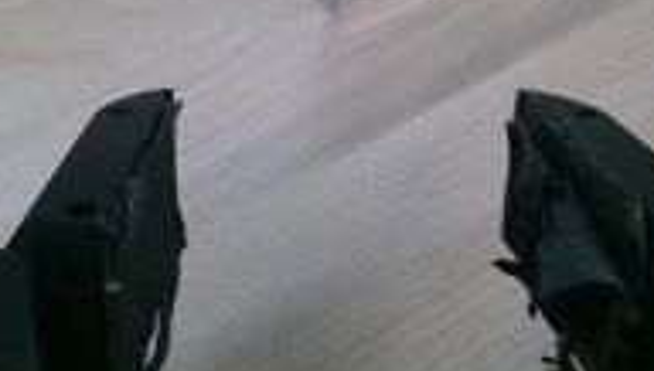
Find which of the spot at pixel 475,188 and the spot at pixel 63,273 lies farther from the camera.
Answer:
The spot at pixel 475,188 is further away.
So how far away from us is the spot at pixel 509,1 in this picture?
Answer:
It's about 19.0 centimetres away.
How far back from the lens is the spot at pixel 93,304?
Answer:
7.3 centimetres or so.
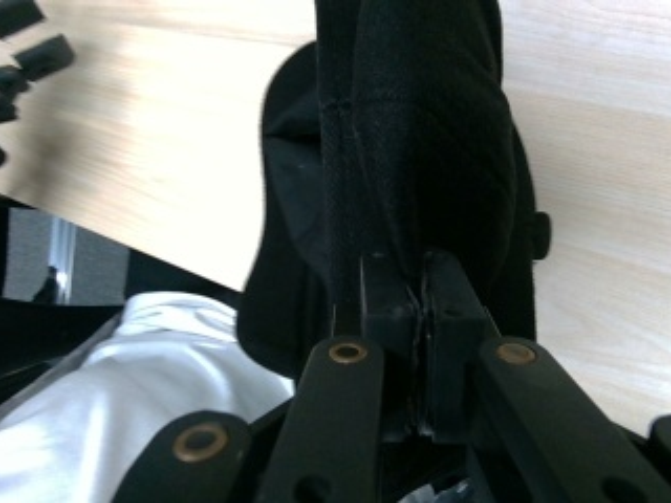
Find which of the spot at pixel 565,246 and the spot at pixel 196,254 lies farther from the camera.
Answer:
The spot at pixel 196,254 is further away.
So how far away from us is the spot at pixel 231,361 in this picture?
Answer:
It's about 44.3 centimetres away.
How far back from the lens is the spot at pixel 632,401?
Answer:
26.2 centimetres or so.
